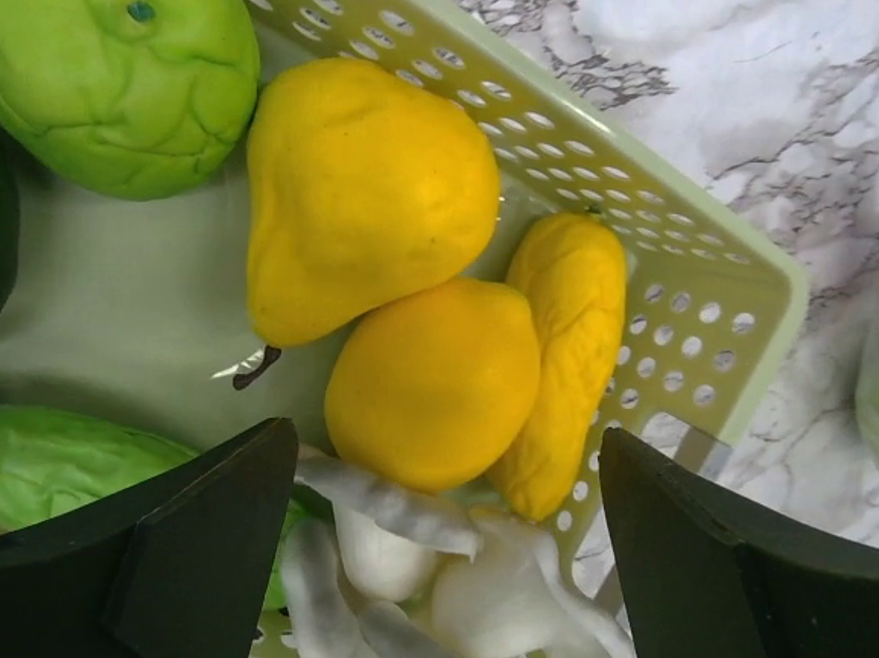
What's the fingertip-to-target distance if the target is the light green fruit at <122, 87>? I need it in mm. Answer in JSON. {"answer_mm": 107}
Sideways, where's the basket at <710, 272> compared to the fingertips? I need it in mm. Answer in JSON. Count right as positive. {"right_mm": 100}
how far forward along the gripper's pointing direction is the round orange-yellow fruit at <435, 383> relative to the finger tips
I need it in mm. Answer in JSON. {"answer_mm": 30}
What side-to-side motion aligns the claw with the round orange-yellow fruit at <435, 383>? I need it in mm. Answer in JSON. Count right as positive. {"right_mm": -3}
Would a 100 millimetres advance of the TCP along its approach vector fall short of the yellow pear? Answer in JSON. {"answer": false}
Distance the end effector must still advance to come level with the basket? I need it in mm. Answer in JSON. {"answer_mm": 93}
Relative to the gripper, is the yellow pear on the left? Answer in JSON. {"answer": true}
